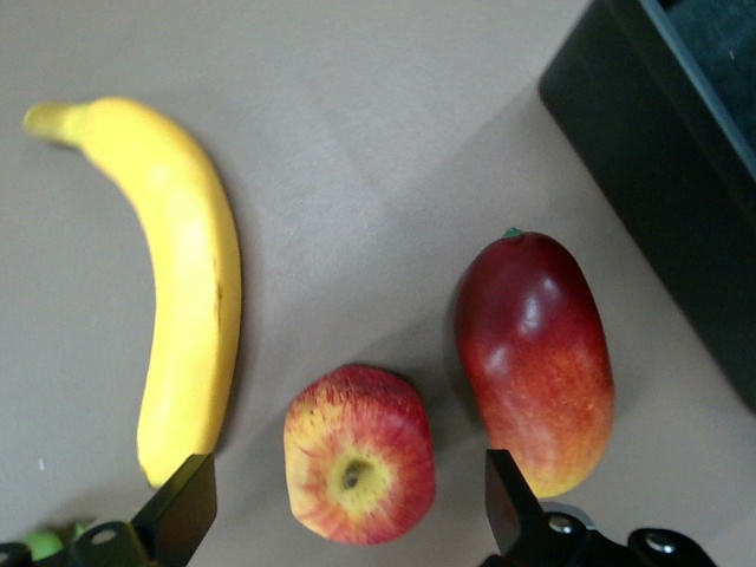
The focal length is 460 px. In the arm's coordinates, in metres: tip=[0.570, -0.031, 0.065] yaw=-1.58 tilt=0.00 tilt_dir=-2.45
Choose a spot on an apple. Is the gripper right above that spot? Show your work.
Apple: pixel (357, 453)
Spot straight below the gripper: (355, 442)
Gap right in the picture ≈ 0.000 m
Gap up in the picture ≈ -0.004 m
Picture right, in the arm's axes = (cos(yaw), sin(yaw)) = (cos(-1.58), sin(-1.58)) = (-0.009, -1.000)
Picture up, in the arm's axes = (-sin(yaw), cos(yaw)) = (1.000, -0.009)
Move = gap right × picture right + gap up × picture up = 0.000 × (-0.009, -1.000) + (-0.004) × (1.000, -0.009) = (-0.004, 0.000) m
Target = tip + move = (0.570, -0.031) + (-0.004, 0.000) = (0.566, -0.031) m
Length of the move = √((-0.004)² + 0.000²) = 0.004 m
Lined up (within 0.02 m)? 0.004 < 0.02, so yes
